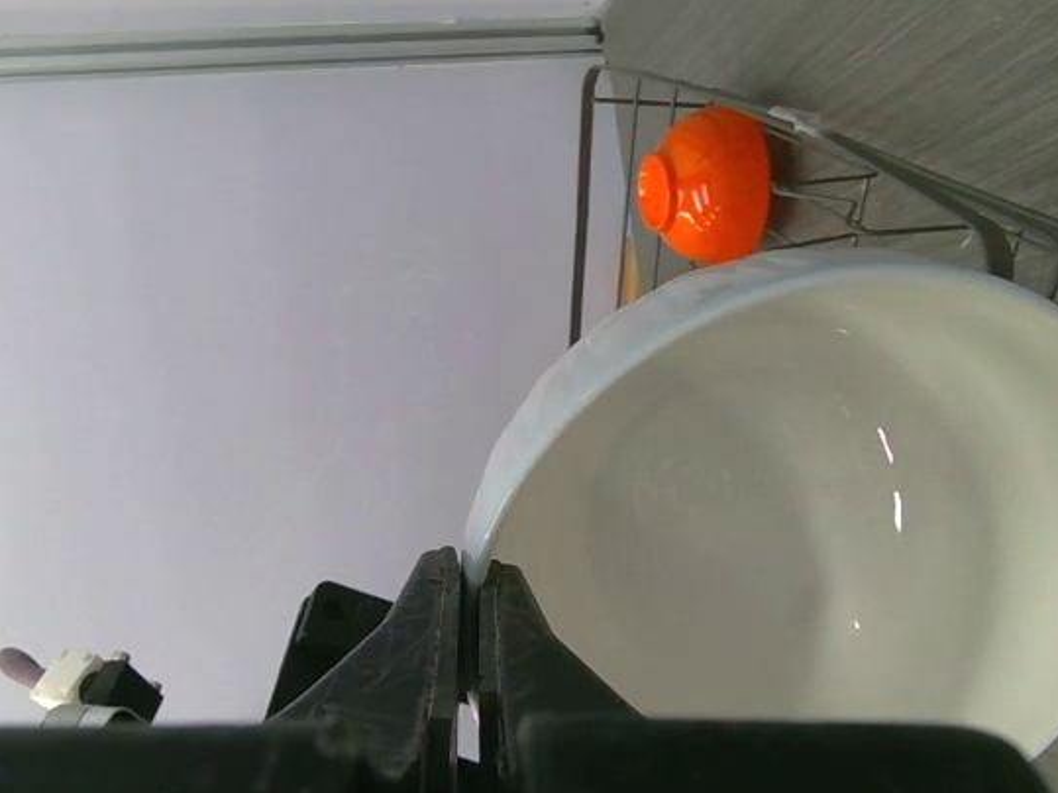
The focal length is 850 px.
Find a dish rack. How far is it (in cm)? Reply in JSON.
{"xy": [856, 195], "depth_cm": 50.9}
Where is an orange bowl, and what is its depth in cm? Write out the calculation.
Location: (707, 173)
Edges: (638, 184), (770, 184)
Span in the image = 770 - 638 = 132 px
Physical span: about 8.7 cm
Depth = focal length * physical span / span in the image = 850 * 8.7 / 132 = 56.0 cm
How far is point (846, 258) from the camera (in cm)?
11.8
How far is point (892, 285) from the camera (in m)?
0.13
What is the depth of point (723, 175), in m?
0.54
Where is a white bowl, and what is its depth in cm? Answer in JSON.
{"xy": [823, 499], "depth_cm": 17.0}
